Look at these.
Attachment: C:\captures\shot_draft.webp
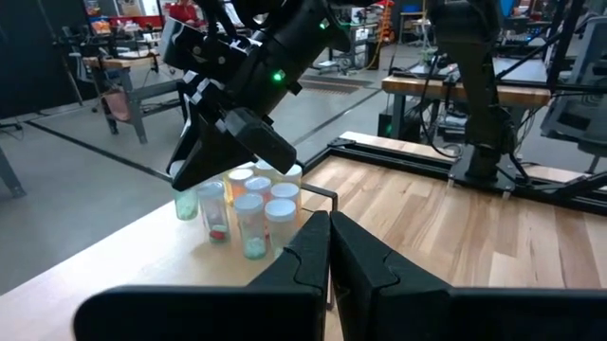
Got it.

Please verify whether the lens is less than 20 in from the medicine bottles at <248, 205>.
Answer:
yes
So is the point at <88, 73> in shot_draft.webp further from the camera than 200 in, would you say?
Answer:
no
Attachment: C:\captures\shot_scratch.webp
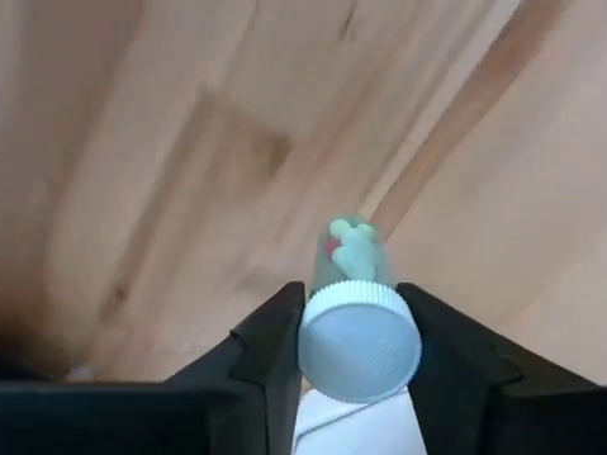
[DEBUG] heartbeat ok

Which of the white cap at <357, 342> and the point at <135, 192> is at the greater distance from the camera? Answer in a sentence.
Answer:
The point at <135, 192> is more distant.
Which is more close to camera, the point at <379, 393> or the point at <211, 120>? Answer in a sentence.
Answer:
The point at <379, 393> sits closer.
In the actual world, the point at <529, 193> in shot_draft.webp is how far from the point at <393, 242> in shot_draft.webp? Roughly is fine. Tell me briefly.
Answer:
roughly 13 in
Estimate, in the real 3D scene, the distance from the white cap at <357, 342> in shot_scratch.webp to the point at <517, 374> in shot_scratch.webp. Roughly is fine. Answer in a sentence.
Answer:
It's about 1 in.
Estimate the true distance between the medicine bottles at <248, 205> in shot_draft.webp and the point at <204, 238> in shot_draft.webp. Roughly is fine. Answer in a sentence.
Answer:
The distance is about 4 in.
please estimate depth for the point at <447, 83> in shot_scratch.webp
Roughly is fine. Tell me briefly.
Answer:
Looks like 6 in.
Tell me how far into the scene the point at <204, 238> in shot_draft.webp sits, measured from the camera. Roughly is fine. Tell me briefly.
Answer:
About 13 in from the camera.
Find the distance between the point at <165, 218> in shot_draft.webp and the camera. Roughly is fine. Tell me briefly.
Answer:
14 in, roughly.
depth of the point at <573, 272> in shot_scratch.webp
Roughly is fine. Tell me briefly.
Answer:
Estimated at 7 in.
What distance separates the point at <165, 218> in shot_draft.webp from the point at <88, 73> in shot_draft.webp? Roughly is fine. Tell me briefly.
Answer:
Close to 181 in.
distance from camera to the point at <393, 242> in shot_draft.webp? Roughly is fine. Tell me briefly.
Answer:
Roughly 21 in.
